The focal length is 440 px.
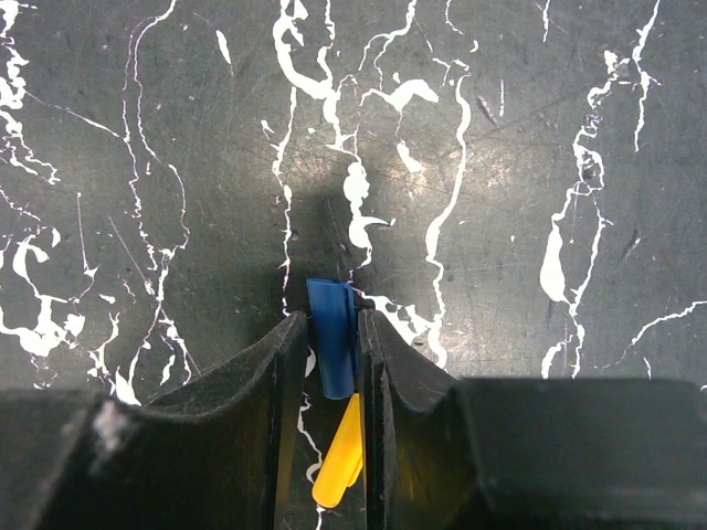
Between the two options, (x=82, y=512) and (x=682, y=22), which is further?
(x=682, y=22)

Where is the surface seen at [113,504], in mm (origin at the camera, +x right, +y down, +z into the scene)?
(-19, 18, 34)

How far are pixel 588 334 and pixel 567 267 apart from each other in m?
0.026

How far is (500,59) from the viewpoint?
14.0 centimetres

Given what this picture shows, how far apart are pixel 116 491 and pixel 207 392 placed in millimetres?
43

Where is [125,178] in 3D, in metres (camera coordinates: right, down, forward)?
(-0.076, -0.030, 0.143)

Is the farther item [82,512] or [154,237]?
[154,237]

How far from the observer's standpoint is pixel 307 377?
15.6 centimetres

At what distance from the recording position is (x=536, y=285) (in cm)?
15.3

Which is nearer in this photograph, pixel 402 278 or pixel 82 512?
pixel 82 512

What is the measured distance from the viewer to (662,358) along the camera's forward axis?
6.23 inches

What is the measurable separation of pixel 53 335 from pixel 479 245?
15.3 centimetres

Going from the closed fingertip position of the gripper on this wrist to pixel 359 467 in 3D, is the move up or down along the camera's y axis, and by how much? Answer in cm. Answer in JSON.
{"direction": "down", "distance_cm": 5.5}

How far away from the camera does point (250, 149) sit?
0.469 ft

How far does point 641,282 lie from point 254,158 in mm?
142

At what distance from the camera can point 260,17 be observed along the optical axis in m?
0.137

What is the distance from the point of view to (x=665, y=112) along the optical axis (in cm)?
14.4

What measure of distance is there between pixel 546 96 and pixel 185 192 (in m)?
0.124

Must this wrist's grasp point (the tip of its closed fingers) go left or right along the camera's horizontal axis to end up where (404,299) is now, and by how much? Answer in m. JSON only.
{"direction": "right", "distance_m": 0.026}

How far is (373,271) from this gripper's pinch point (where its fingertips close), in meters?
0.022

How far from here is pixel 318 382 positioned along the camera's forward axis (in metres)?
0.157

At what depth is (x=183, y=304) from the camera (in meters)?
0.151

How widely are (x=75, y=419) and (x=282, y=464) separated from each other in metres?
0.069

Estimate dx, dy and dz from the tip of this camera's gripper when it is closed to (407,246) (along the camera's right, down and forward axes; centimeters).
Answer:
(2.6, -2.4, 0.0)

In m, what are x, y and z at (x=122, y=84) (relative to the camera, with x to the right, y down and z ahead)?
(-0.075, -0.060, 0.139)
